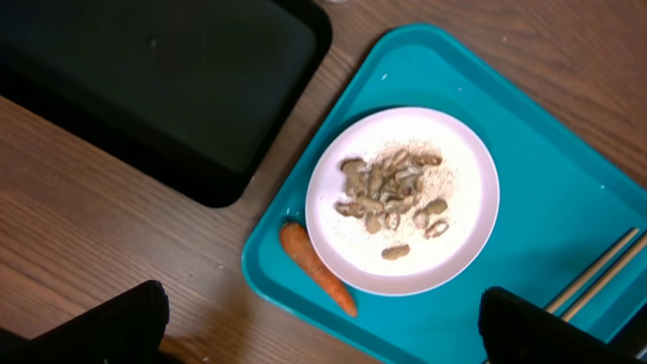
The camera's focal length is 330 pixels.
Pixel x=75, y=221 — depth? 12.4 in.
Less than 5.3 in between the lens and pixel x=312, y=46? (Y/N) N.
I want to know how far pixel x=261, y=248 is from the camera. 13.0 in.
